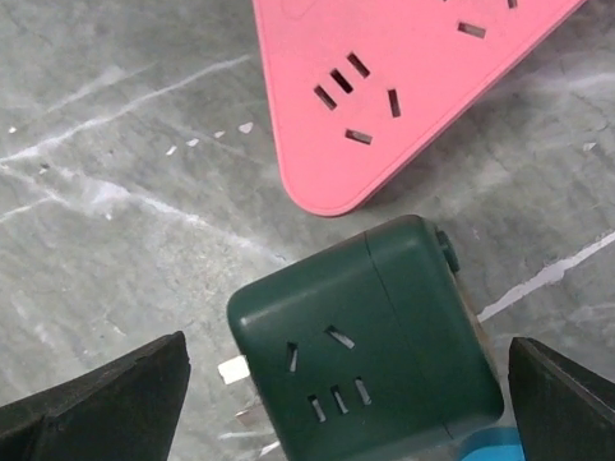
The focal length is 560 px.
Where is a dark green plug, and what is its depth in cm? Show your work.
Position in the image: (354, 333)
Edges: (260, 395), (468, 312)
Span in the image = sqrt((468 - 260)**2 + (395 - 312)**2) = 224 px
Real span ~ 5.7 cm
Distance = focal length * real span / span in the image = 560 * 5.7 / 224 = 14.2 cm
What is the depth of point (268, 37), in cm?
15.3
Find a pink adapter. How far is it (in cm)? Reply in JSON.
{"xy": [388, 46], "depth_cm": 15.1}
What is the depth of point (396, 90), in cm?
15.4
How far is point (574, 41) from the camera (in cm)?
17.5
